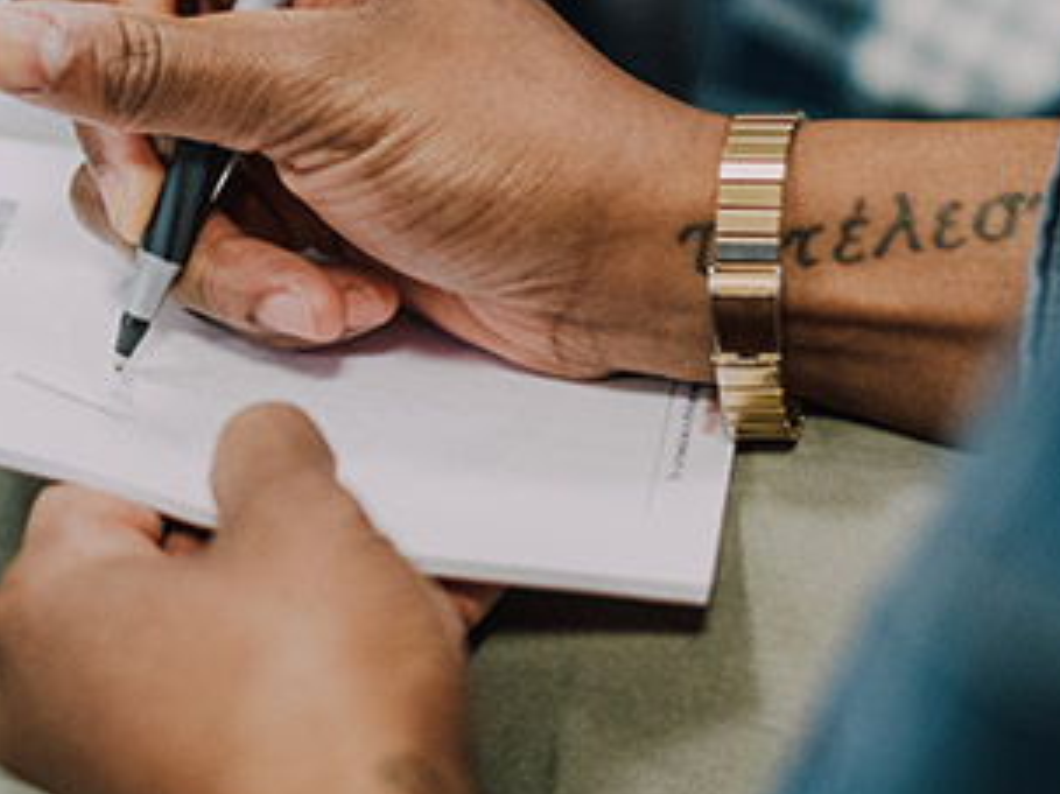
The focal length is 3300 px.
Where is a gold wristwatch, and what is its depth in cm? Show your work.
Pixel: (750, 281)
Edges: (750, 117), (753, 442)
Apparent size = sqrt((753 - 750)^2 + (442 - 117)^2) = 325 px
Actual size: about 5.4 cm
Depth = focal length * actual size / apparent size = 3300 * 5.4 / 325 = 54.8 cm
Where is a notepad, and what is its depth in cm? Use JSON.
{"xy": [369, 400], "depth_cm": 53.5}
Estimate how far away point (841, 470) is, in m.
0.541
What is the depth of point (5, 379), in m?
0.523
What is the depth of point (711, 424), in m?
0.540
